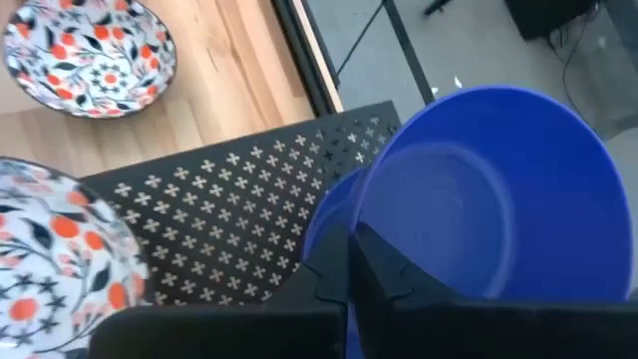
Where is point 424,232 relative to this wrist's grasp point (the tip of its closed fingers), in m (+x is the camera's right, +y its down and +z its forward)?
(0.039, 0.005, 0.038)

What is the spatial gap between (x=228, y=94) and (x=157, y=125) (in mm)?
81

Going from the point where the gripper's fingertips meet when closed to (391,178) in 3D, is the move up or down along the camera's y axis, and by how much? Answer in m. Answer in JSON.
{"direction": "up", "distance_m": 0.020}

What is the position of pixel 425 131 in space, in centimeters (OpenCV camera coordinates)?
(4.5, -2.1, 13.4)

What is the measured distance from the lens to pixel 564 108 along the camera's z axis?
12.7 centimetres

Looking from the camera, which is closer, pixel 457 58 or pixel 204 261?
pixel 204 261

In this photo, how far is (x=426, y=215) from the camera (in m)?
0.147

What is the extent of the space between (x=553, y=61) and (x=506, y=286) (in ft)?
7.970

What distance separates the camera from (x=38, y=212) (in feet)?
0.461

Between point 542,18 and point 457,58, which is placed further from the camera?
point 542,18

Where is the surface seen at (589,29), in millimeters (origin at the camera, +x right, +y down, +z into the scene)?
(1752, -977, 2053)

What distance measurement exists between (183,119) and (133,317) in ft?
1.071

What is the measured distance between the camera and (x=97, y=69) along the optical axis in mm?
303

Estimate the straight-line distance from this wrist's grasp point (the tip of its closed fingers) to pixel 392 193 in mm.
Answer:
40

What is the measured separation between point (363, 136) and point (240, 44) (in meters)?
0.215

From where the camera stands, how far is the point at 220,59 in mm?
357

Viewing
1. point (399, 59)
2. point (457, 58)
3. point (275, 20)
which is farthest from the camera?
point (457, 58)

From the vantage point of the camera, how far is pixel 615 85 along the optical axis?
6.745 ft

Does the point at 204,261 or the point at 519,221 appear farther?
the point at 204,261

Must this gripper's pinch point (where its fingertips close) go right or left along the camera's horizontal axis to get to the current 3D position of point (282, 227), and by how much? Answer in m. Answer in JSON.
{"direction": "left", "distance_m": 0.031}

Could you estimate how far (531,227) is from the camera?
15.3 centimetres

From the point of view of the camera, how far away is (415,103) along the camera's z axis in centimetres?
153.2

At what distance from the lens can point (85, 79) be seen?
29.7 centimetres

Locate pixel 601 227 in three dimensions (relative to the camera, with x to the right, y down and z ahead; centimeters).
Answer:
(12.2, 1.9, 13.6)

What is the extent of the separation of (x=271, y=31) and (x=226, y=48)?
0.199 ft

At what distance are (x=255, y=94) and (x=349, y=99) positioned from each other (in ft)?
3.579

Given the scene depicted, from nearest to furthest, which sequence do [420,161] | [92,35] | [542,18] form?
1. [420,161]
2. [92,35]
3. [542,18]
